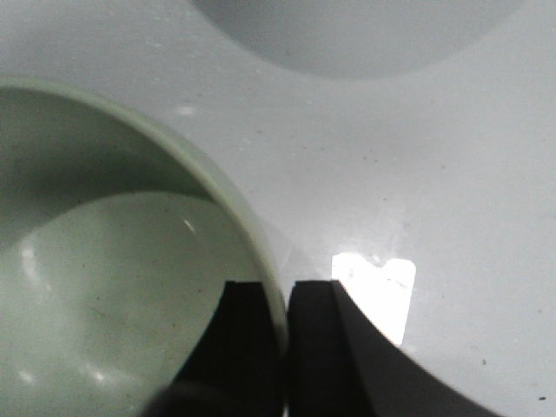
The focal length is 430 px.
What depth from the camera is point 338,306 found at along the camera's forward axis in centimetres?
10.1

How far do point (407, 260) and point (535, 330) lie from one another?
0.07 metres

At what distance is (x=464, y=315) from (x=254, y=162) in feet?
0.38

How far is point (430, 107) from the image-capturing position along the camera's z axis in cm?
17.6

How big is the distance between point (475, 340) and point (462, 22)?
0.446 feet

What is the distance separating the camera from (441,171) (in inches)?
7.12

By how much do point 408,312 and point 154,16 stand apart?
0.545 ft

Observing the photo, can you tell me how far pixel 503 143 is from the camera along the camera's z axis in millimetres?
178

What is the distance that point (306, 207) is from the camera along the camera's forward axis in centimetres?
18.6

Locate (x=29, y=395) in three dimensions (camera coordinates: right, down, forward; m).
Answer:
(-0.082, 0.066, 0.144)

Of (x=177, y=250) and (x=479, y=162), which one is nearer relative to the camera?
(x=177, y=250)

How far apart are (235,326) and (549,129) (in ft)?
0.51

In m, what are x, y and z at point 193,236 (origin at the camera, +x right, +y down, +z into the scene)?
(-0.030, 0.014, 0.157)

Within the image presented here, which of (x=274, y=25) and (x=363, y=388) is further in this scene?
(x=274, y=25)

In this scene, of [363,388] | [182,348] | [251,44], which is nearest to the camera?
[363,388]

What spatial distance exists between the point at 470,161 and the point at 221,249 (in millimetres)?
109

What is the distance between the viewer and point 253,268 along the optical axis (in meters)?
0.16

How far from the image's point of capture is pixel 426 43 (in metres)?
0.17

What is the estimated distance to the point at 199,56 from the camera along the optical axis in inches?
6.92

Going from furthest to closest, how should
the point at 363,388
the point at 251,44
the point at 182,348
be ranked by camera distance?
the point at 251,44 → the point at 182,348 → the point at 363,388

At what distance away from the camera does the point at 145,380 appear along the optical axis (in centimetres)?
15.1

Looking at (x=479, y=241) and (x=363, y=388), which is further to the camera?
(x=479, y=241)

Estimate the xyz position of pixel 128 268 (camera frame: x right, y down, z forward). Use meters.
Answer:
(-0.053, 0.025, 0.156)
